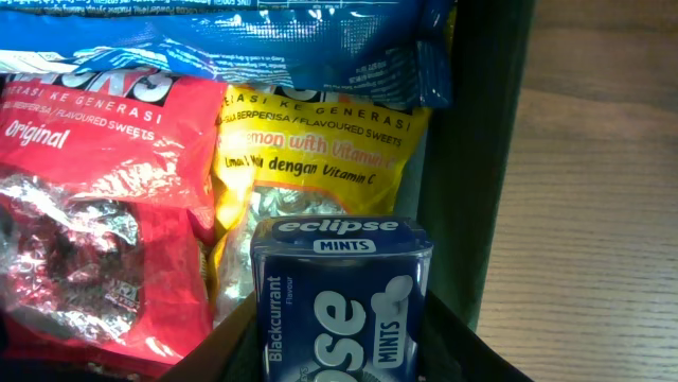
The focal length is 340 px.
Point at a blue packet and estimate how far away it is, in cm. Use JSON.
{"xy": [340, 265], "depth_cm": 6.9}
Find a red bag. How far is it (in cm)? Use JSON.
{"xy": [109, 133], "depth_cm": 11.9}
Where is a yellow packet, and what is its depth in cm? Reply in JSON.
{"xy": [316, 146], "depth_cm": 12.1}
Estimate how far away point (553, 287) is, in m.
0.177
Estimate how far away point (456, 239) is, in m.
0.110
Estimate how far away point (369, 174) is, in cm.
12.6
